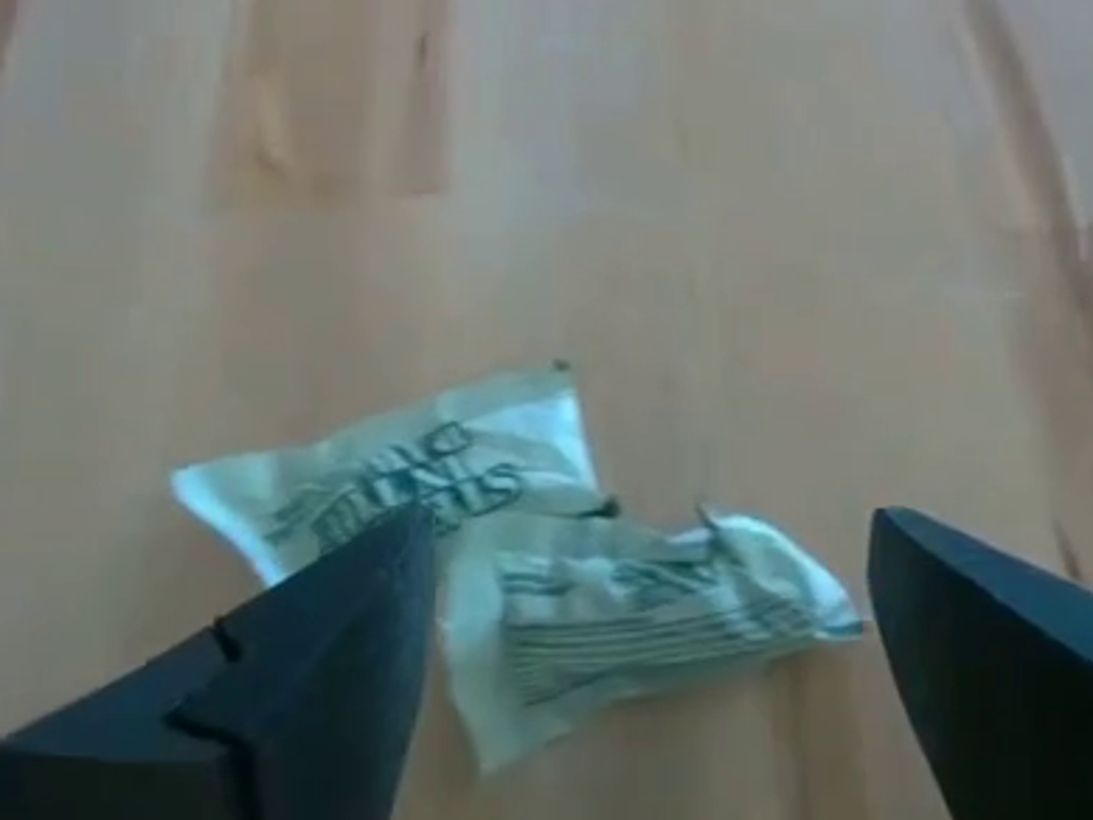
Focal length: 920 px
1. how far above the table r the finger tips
2.0 centimeters
